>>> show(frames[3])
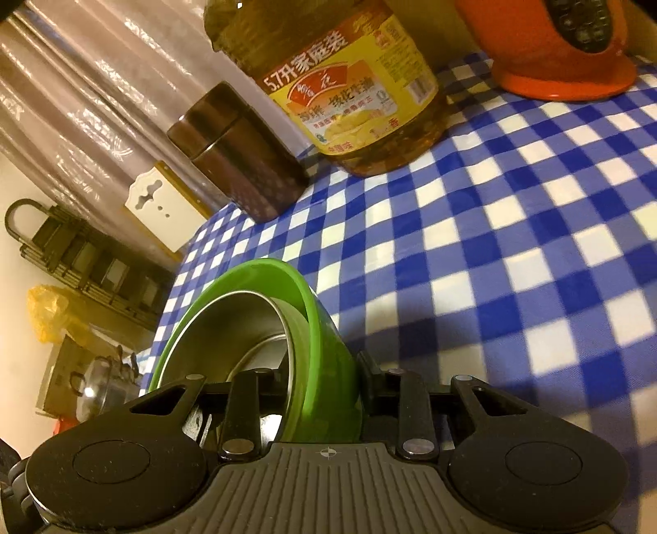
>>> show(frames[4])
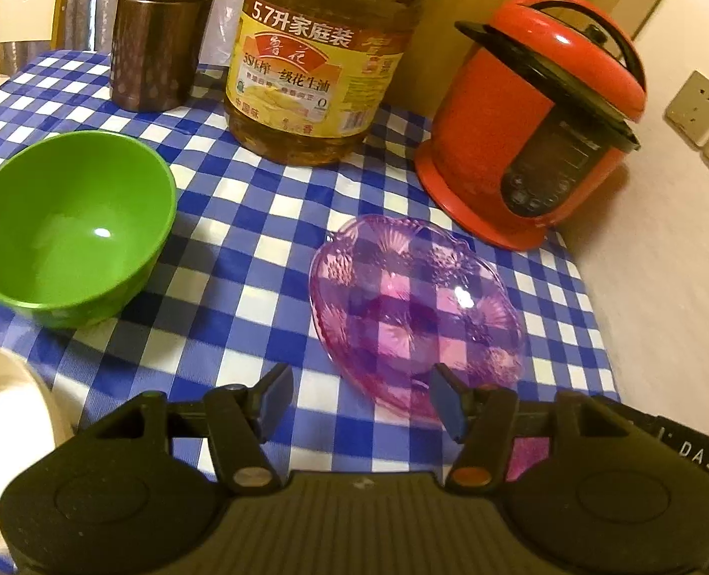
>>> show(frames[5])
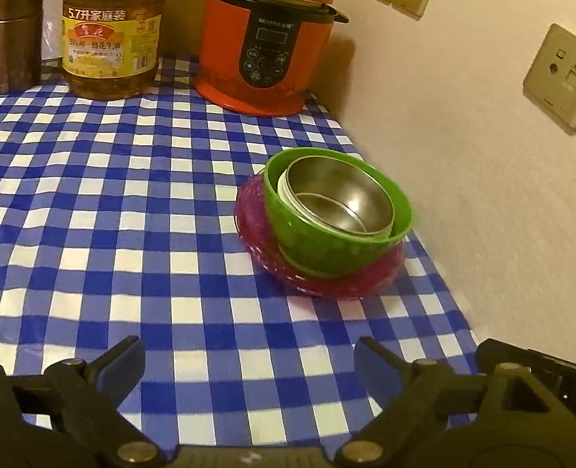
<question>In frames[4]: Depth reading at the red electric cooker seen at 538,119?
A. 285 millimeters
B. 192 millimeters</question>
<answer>A</answer>
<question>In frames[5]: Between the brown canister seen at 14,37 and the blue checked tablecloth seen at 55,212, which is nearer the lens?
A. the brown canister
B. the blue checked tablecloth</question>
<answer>B</answer>
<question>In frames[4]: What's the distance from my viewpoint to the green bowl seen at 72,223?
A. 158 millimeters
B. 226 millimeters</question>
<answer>B</answer>
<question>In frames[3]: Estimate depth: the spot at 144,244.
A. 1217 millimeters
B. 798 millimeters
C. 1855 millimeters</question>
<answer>C</answer>
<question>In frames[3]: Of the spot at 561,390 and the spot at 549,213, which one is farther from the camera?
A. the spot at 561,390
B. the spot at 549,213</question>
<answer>B</answer>
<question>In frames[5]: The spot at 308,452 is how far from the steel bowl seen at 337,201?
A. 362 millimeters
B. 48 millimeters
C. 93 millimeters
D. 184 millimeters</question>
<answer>A</answer>
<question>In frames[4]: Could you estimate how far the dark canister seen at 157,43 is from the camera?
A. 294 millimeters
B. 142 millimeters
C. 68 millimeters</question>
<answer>A</answer>
